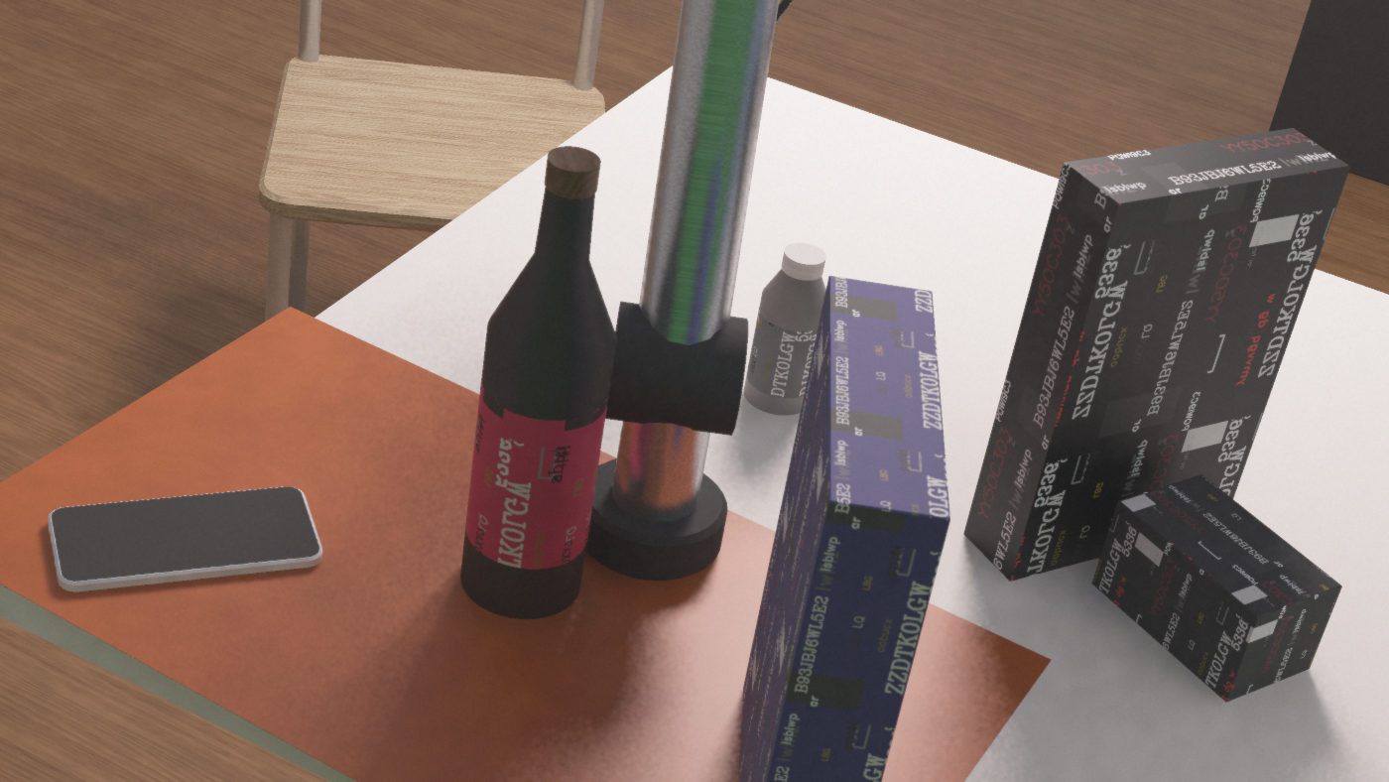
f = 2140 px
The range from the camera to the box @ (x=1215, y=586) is 134 cm.
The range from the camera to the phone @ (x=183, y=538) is 133 cm.
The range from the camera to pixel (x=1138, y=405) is 139 cm.
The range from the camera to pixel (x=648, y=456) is 134 cm.
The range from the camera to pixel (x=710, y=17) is 125 cm.
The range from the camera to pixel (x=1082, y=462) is 139 cm.
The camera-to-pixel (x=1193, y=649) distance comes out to 137 cm.
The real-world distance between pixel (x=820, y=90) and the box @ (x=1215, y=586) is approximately 293 cm.
